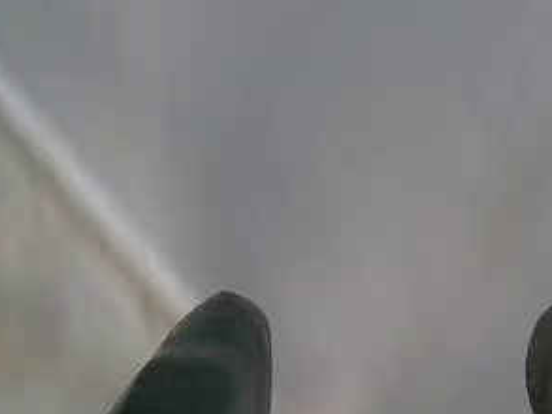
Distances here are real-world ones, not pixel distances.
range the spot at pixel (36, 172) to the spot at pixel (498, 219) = 0.635 m
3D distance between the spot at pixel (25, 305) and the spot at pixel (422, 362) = 0.542 m
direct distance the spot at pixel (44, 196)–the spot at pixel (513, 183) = 0.665 m
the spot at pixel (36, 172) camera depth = 0.808 m
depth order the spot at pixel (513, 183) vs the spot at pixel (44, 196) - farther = the spot at pixel (44, 196)
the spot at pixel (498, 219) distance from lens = 0.261 m
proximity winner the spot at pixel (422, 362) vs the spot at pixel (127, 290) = the spot at pixel (422, 362)
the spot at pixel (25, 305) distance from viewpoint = 0.794 m
